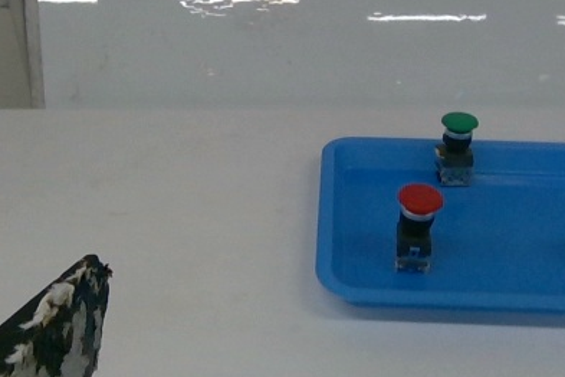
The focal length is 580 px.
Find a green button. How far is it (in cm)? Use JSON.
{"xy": [457, 121], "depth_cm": 60.0}
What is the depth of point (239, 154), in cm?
69.9
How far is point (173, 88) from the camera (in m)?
0.83
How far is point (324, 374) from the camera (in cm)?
42.2
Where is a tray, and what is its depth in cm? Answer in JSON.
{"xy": [551, 206], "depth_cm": 59.7}
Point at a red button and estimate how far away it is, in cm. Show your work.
Pixel: (420, 199)
Edges: (398, 200), (442, 200)
Apparent span = 442 - 398 = 44 px
Actual span: about 3.6 cm
Depth = focal length * actual span / apparent span = 580 * 3.6 / 44 = 47.5 cm
